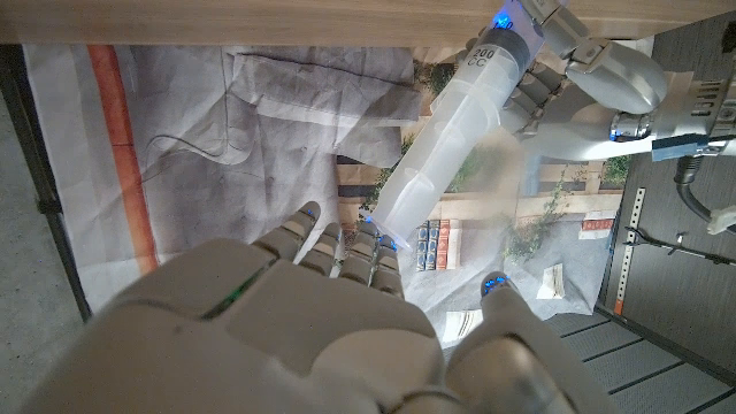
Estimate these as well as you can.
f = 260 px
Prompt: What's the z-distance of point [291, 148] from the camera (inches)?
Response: approx. 23.5 inches

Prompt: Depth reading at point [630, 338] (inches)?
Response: approx. 71.0 inches

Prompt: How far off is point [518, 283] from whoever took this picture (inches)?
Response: approx. 32.7 inches

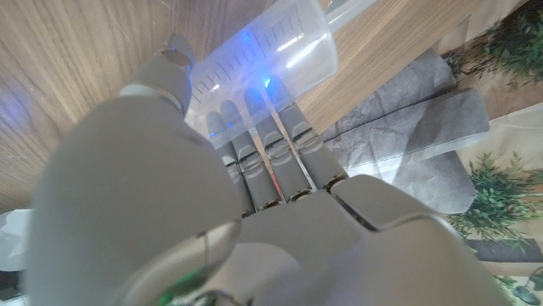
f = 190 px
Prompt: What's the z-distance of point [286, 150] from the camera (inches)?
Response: approx. 4.6 inches

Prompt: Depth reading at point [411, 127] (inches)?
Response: approx. 15.3 inches

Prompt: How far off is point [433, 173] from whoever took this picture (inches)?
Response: approx. 13.9 inches

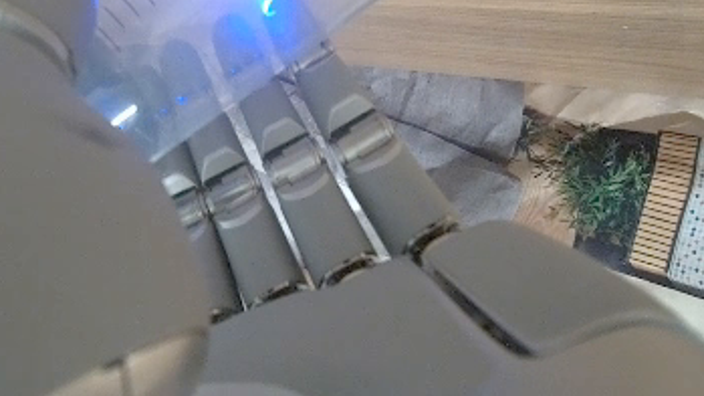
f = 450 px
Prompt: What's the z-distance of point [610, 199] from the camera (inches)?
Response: approx. 18.3 inches

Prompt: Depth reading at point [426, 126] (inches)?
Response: approx. 21.2 inches

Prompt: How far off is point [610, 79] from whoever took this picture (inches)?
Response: approx. 18.1 inches

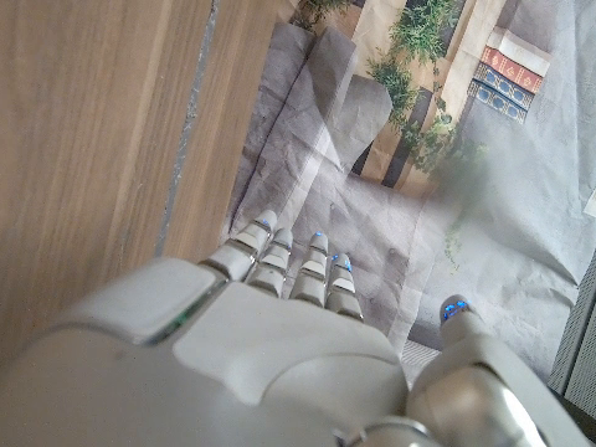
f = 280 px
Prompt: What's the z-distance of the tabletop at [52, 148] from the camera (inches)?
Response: approx. 6.6 inches

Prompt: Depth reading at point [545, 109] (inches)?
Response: approx. 21.2 inches

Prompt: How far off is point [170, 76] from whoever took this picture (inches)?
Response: approx. 10.2 inches

